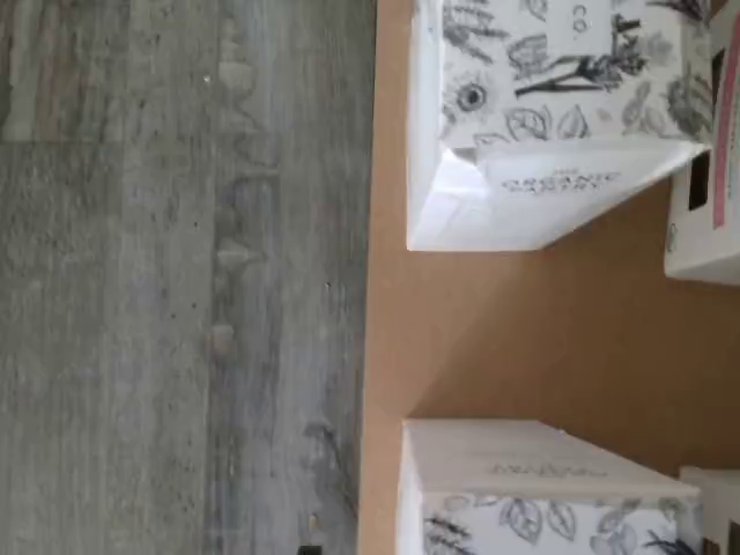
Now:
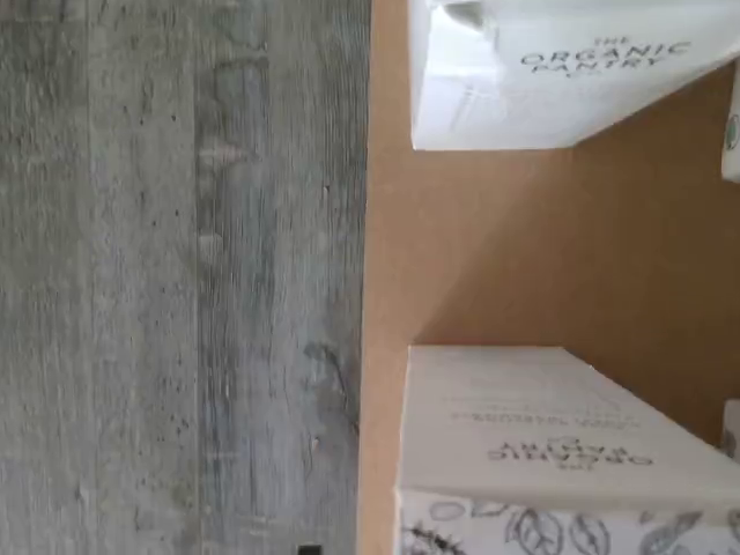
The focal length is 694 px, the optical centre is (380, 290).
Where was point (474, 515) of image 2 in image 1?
[476, 505]
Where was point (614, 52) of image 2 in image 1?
[567, 179]
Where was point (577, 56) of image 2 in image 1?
[541, 181]
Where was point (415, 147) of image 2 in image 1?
[409, 249]
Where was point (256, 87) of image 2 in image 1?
[268, 199]
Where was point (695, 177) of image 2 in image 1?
[642, 276]
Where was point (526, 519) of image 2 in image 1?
[515, 507]
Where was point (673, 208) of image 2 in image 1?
[626, 302]
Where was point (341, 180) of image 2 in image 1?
[341, 279]
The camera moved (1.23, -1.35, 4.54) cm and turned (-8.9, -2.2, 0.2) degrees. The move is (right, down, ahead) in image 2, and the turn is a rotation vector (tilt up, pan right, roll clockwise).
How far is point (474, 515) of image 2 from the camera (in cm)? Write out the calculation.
Same point in image 1: (476, 505)
Lens distortion: small
With the camera's turn undone = (476, 505) rotated by (8.9, 2.2, -0.2) degrees = (500, 392)
Parallax in y = 392 - 515 = -123 px
Pixels from centre = 392 - 290 = 102 px
Depth = (focal length * move down - pixels from centre * move ahead) / parallax = (694 * (-1.35) - 102 * 4.54) / (-123) = (-936.9 - 463.08) / (-123) = -1399.98 / (-123) = 11.4 cm
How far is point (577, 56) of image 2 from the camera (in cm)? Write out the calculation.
Same point in image 1: (541, 181)
Lens distortion: small
With the camera's turn undone = (541, 181) rotated by (8.9, 2.2, -0.2) degrees = (576, 64)
Parallax in y = 64 - 56 = 8 px, too small to triangulate
Estimated depth ≈ 12.8 cm
